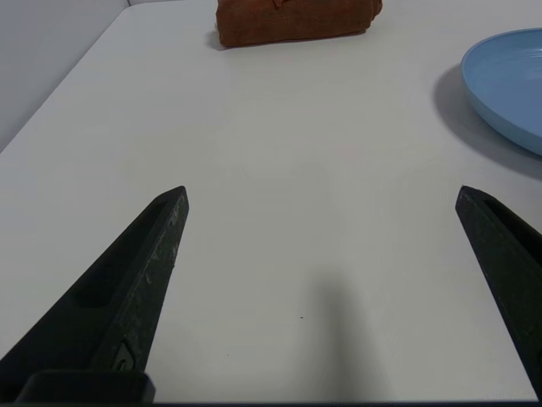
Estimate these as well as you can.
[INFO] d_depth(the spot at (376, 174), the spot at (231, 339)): 0.070 meters
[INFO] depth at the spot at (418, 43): 0.387 meters
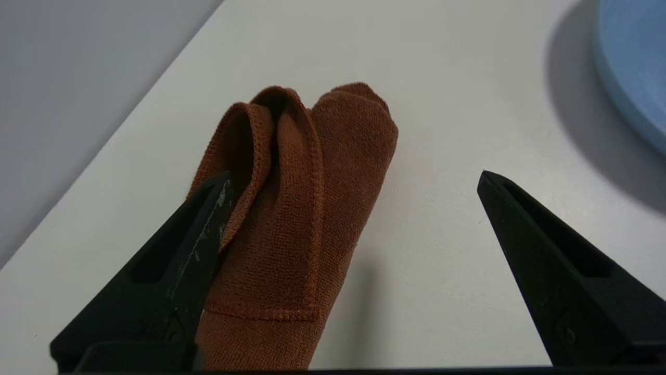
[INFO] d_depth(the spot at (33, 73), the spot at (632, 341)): 0.117 meters
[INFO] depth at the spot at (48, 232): 0.228 meters
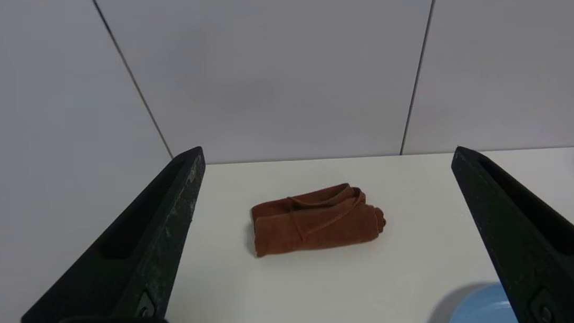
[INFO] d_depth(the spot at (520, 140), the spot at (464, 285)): 0.136 meters
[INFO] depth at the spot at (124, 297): 0.066 meters
